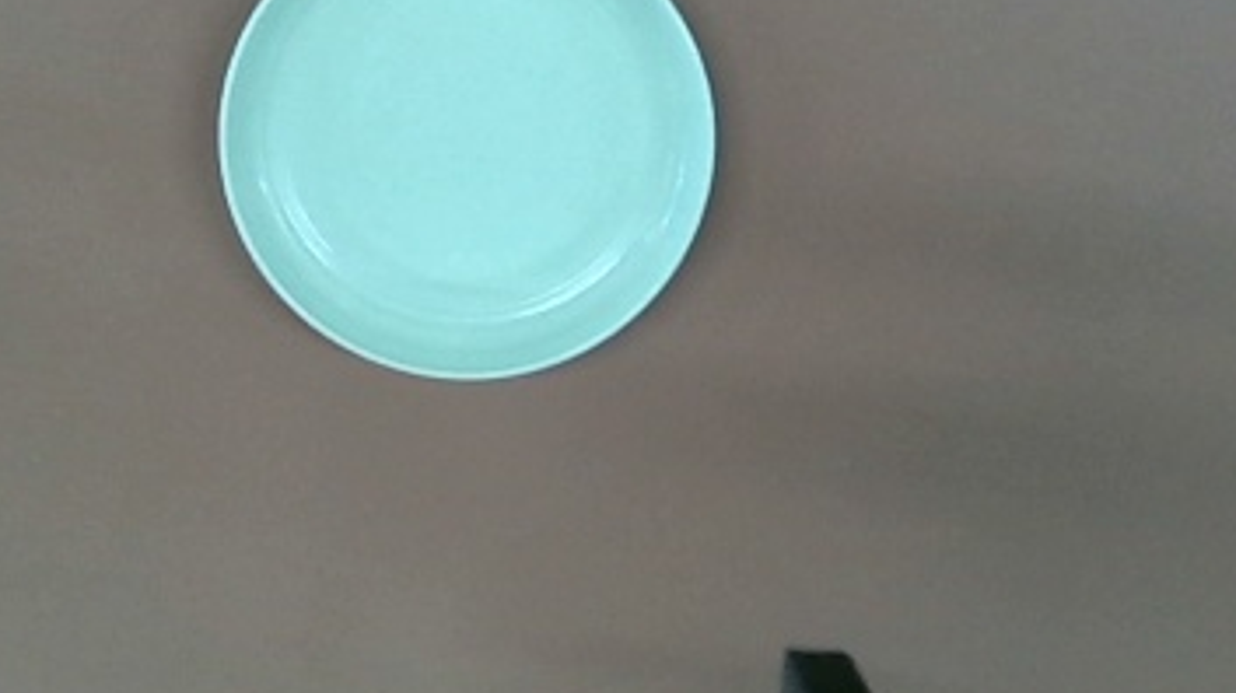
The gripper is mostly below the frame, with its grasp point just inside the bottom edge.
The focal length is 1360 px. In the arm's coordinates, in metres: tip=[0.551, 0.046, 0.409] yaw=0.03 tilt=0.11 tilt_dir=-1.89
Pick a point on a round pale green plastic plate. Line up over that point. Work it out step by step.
Round pale green plastic plate: pixel (463, 110)
Going straight down, the gripper lands at: (485, 115)
Gap right in the image ≈ -0.009 m
Gap up in the image ≈ 0.002 m
Image right, in the arm's axes = (cos(yaw), sin(yaw)) = (cos(0.03), sin(0.03)) = (1.000, 0.030)
Image up, in the arm's axes = (-sin(yaw), cos(yaw)) = (-0.030, 1.000)
Move = gap right × image right + gap up × image up = -0.009 × (1.000, 0.030) + 0.002 × (-0.030, 1.000) = (-0.009, 0.002) m
New position = tip + move = (0.551, 0.046) + (-0.009, 0.002) = (0.542, 0.048) m
Length of the move = √((-0.009)² + 0.002²) = 0.009 m
Already lined up (within 0.02 m)? 0.009 < 0.02, so yes
